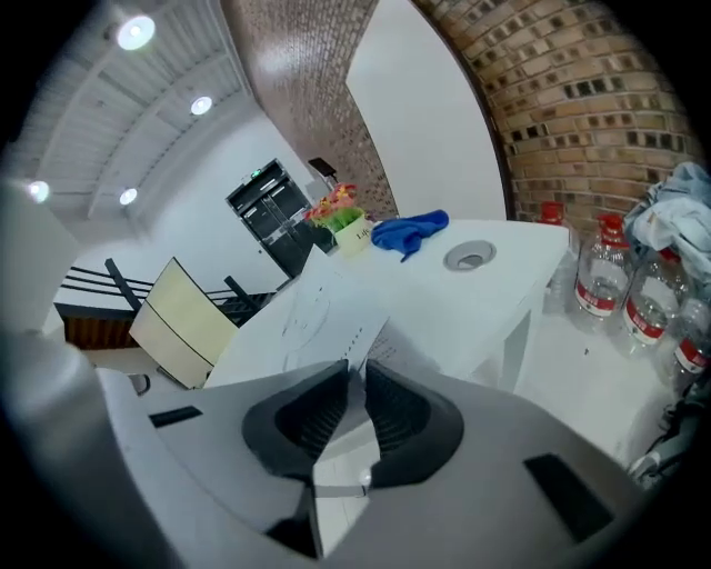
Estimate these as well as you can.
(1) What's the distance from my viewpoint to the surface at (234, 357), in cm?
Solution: 40.3 cm.
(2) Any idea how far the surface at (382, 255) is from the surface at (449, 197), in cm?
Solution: 68.6 cm.
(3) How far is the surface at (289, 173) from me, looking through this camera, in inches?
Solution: 170.6 in.
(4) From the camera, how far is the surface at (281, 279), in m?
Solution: 5.177 m.
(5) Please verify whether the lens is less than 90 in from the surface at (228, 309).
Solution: No.
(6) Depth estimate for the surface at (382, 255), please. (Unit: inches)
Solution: 13.5 in.
